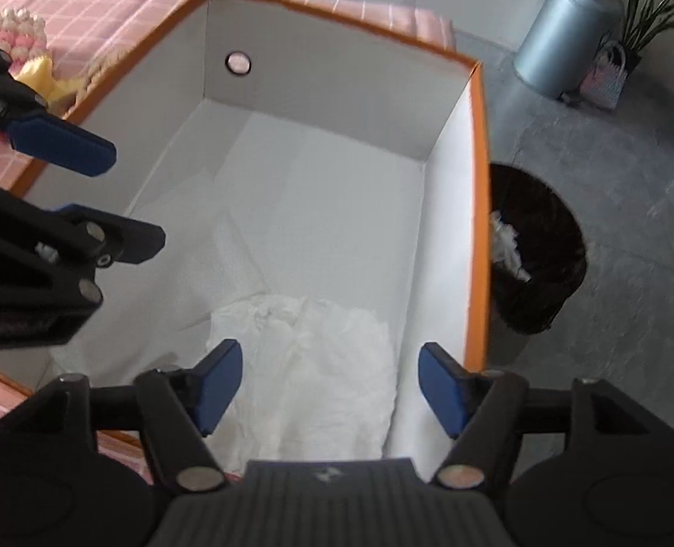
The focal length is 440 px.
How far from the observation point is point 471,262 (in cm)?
21.3

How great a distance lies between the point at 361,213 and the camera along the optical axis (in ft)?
1.11

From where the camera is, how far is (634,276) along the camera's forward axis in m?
1.02

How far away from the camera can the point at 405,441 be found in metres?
0.23

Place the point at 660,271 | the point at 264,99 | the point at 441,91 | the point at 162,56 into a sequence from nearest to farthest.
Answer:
1. the point at 162,56
2. the point at 441,91
3. the point at 264,99
4. the point at 660,271

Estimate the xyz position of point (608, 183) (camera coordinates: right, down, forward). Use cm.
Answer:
(85.0, -26.9, 118.6)

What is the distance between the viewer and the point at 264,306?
0.929ft

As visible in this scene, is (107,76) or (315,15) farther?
(315,15)

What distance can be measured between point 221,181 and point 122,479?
29.2 cm

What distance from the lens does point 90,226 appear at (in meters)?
0.14

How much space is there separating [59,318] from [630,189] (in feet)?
5.03

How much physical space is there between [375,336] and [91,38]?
0.43 m

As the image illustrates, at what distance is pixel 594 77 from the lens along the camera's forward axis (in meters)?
1.30

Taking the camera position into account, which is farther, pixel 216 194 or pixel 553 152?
pixel 553 152

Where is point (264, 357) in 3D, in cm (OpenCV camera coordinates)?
(-4.4, 5.1, 26.6)

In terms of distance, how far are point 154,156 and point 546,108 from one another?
4.519ft

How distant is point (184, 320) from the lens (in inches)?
10.67

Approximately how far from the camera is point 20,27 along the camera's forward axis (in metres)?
0.31

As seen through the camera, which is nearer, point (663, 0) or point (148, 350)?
point (148, 350)

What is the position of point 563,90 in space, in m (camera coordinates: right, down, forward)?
(0.795, -0.628, 1.315)

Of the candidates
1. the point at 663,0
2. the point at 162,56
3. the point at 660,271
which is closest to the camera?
the point at 162,56

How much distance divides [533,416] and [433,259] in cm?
19.7

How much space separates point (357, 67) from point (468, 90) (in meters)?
0.08
